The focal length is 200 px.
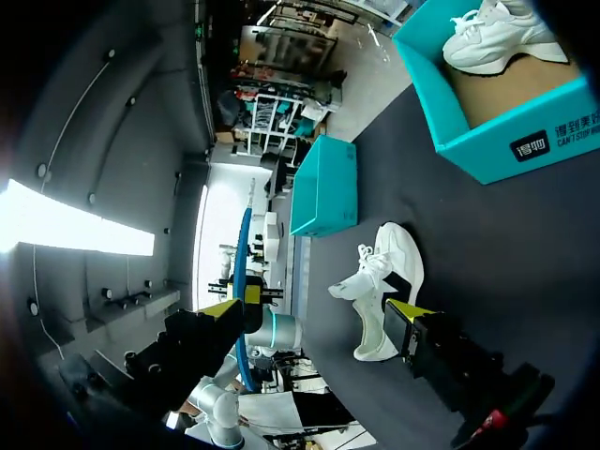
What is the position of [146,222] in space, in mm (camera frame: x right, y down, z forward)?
(-3335, -163, 2848)

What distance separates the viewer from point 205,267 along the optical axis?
165.60 inches

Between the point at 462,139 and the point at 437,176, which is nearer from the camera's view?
the point at 462,139

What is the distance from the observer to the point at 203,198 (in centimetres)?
431.1

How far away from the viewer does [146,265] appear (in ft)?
9.486

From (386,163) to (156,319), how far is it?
16.833 ft

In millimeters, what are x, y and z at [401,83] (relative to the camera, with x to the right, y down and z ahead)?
(837, -1421, 1375)

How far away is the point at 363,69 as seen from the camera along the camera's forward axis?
2.060 metres

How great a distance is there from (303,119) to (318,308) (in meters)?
3.654

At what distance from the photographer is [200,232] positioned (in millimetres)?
4196

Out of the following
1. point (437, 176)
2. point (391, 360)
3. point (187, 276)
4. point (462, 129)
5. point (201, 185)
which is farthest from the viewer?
point (201, 185)

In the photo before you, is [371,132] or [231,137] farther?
[231,137]

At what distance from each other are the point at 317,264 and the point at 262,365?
2062mm

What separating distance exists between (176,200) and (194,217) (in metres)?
0.703

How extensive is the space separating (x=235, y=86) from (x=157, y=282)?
4.285 metres

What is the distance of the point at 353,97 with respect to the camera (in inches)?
91.45

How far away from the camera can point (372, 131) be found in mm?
551

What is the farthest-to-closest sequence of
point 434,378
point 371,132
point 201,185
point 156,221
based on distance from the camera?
point 201,185, point 156,221, point 371,132, point 434,378

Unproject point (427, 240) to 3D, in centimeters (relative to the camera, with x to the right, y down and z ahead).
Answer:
(21.8, 1.9, 34.1)

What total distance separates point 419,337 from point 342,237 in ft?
2.086

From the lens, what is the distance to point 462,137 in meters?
0.141

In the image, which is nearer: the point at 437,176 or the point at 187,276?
the point at 437,176

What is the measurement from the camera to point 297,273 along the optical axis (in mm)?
1330
